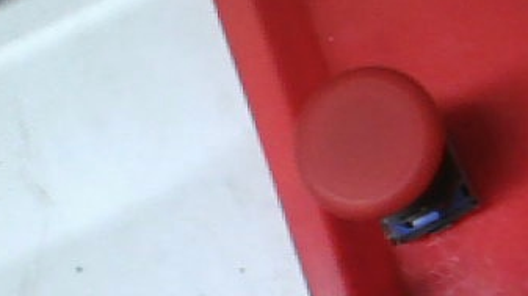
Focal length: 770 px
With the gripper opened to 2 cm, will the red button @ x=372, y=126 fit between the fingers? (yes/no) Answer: No
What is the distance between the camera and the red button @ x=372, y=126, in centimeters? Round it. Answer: 19 cm
